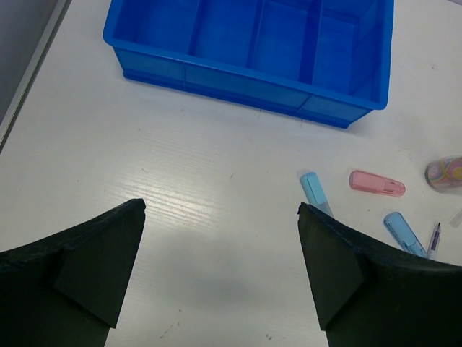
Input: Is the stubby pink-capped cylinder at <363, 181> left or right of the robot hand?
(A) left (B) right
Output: B
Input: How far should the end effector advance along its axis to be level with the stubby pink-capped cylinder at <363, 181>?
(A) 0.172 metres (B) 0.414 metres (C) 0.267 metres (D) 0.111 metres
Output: A
